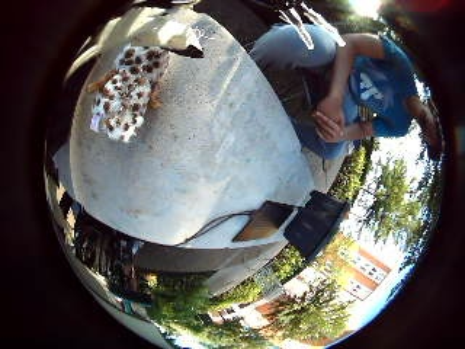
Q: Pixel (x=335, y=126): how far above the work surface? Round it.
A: 12 centimeters
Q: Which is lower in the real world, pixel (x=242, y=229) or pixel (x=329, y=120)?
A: pixel (x=242, y=229)
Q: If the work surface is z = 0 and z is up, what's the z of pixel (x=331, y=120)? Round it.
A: 11 centimeters
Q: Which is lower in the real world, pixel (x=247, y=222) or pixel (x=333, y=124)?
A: pixel (x=247, y=222)
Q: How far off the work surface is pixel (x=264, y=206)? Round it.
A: 2 centimeters
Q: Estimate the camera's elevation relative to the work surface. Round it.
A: 23 centimeters
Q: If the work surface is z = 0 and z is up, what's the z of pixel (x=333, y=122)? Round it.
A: 12 centimeters
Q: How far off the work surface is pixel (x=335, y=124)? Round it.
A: 12 centimeters
